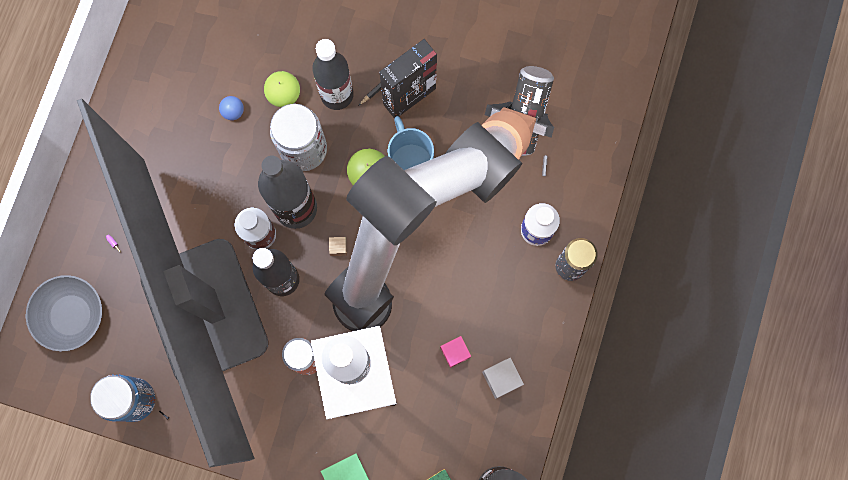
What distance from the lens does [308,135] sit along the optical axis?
68.46 inches

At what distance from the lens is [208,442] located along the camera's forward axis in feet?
4.602

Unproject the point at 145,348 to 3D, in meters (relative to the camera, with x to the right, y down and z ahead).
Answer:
(-0.480, 0.187, 1.819)

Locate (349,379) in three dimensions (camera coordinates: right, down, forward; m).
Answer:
(-0.099, 0.185, 1.399)

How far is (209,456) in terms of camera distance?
138.7cm

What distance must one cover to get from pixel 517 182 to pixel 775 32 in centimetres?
50.9

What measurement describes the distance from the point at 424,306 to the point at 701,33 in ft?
4.151

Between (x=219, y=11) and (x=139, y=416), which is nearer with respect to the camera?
(x=139, y=416)

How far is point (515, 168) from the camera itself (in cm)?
145.2

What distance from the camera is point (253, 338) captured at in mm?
1813

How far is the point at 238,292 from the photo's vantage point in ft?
5.993

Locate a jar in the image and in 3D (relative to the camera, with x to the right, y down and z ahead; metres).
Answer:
(122, 398), at (-0.477, 0.251, 1.671)

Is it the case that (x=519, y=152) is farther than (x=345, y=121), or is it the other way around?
(x=345, y=121)

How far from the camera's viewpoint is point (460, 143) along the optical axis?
4.721ft

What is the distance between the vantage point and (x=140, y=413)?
1.737 metres

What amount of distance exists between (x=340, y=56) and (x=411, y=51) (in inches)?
4.71

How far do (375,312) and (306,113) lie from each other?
0.351 metres

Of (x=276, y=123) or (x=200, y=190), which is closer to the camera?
(x=276, y=123)
